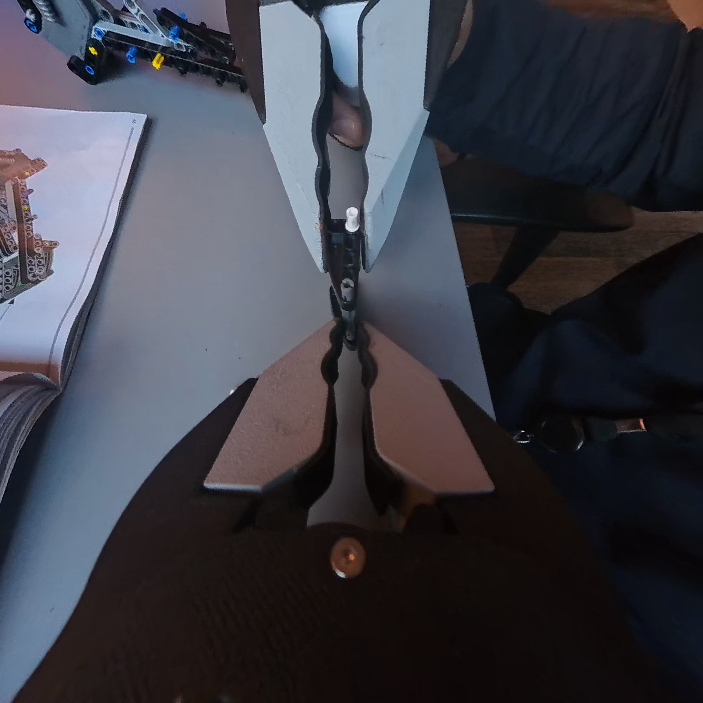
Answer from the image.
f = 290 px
Input: What distance separates the part-built model at <152, 49> from the camera, in inches? Use a full sentence.
Output: The part-built model at <152, 49> is at a depth of 7.9 inches.
Input: What distance separates pixel <306, 21> from the camera, in inches? Use a full sentence.
Output: Pixel <306, 21> is at a depth of 4.5 inches.
Input: What distance separates pixel <85, 321> from the camera, in inches? Use a full sentence.
Output: Pixel <85, 321> is at a depth of 6.3 inches.
Input: What distance separates pixel <56, 167> from the camera, in inches? Use a full sentence.
Output: Pixel <56, 167> is at a depth of 7.4 inches.
